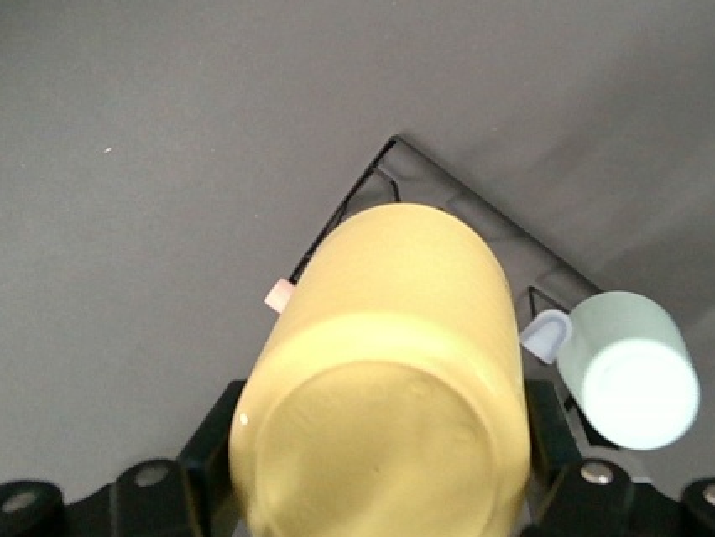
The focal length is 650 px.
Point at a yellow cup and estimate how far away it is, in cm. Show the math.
Location: (380, 430)
Endpoints: (242, 396), (522, 396)
Apparent size = 522 - 242 = 280 px
Actual size ≈ 5.6 cm
Depth = focal length · actual size / apparent size = 650 · 5.6 / 280 = 13.0 cm
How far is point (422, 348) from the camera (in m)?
0.124
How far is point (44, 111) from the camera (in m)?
0.438
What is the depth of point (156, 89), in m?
0.436
